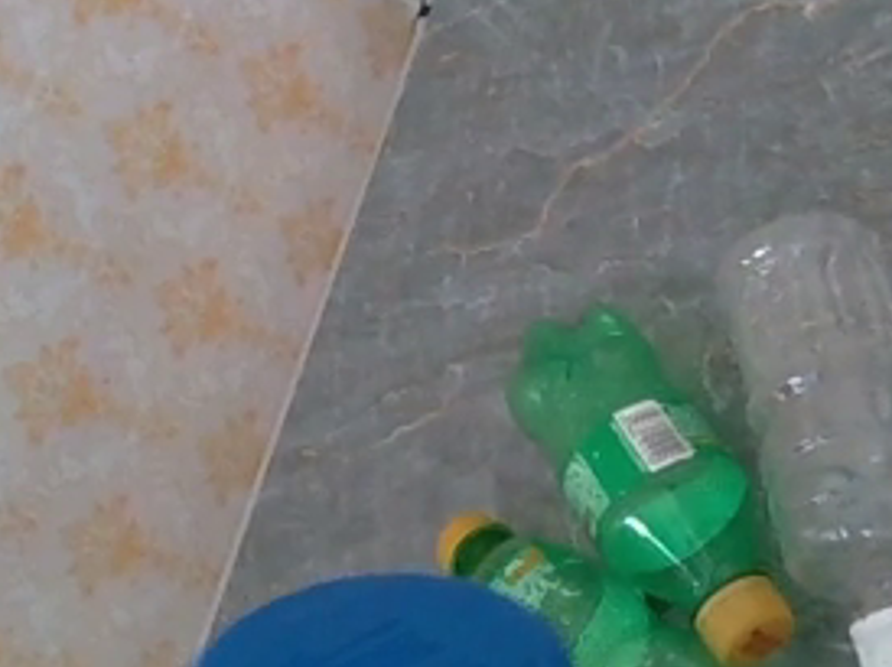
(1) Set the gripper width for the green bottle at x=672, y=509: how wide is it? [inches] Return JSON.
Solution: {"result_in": 2.3}
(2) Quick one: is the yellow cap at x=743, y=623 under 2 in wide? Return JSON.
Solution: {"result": true}
